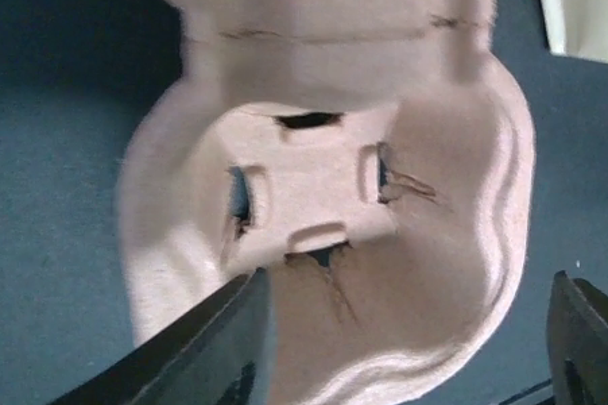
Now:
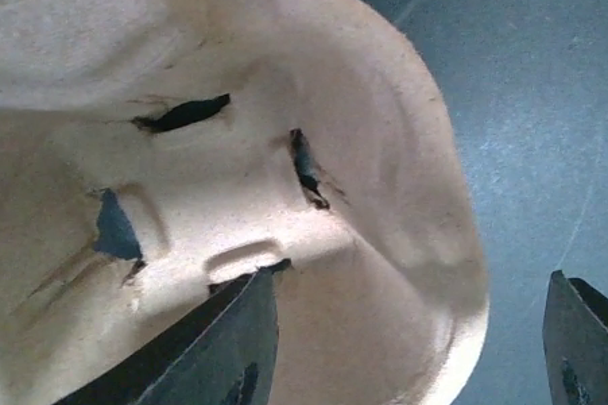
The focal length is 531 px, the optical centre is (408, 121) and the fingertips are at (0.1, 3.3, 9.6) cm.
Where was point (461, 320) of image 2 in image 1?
[507, 284]
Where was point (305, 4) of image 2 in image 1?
[489, 74]
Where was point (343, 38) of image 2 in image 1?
[501, 97]
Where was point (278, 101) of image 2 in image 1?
[381, 120]
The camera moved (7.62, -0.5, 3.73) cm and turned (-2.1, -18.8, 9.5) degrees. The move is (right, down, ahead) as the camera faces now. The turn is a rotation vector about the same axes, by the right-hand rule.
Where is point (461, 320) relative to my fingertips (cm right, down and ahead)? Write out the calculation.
Match in image 1: (507, 284)
Lens distortion: small
With the camera's turn undone = (507, 284) rotated by (2.1, 18.8, -9.5) degrees = (733, 247)
Disparity in x = 733 - 461 = 272 px
Pixels from centre = 733 - 408 = 325 px
Depth = (focal length × move right - pixels from centre × move ahead) / disparity = (531 × 7.62 - 325 × 3.73) / 272 = (4046.22 - 1212.25) / 272 = 2833.97 / 272 = 10.4 cm
Right of the camera = (x - centre x) × depth / focal length = (461 - 408) × 10.4 / 531 = 1.0 cm
Down from the camera = (y - centre y) × depth / focal length = (320 - 121) × 10.4 / 531 = 3.9 cm
From the fingertips = (right, down, depth) - fingertips = (1.0, 3.9, 10.4) - (0.1, 3.3, 9.6) = (0.9, 0.6, 0.8) cm
Between the fingers? maybe
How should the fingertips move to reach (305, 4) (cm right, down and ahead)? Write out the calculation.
Match in image 1: (489, 74)
Lens distortion: small
With the camera's turn undone = (489, 74) rotated by (2.1, 18.8, -9.5) degrees = (672, 18)
Disparity in x = 672 - 305 = 367 px
Pixels from centre = 672 - 408 = 264 px
Depth = (focal length × move right - pixels from centre × move ahead) / disparity = (531 × 7.62 - 264 × 3.73) / 367 = (4046.22 - 984.72) / 367 = 3061.5 / 367 = 8.3 cm
Right of the camera = (x - centre x) × depth / focal length = (305 - 408) × 8.3 / 531 = -1.6 cm
Down from the camera = (y - centre y) × depth / focal length = (4 - 121) × 8.3 / 531 = -1.8 cm
From the fingertips = (right, down, depth) - fingertips = (-1.6, -1.8, 8.3) - (0.1, 3.3, 9.6) = (-1.7, -5.1, -1.3) cm
Between the fingers? no
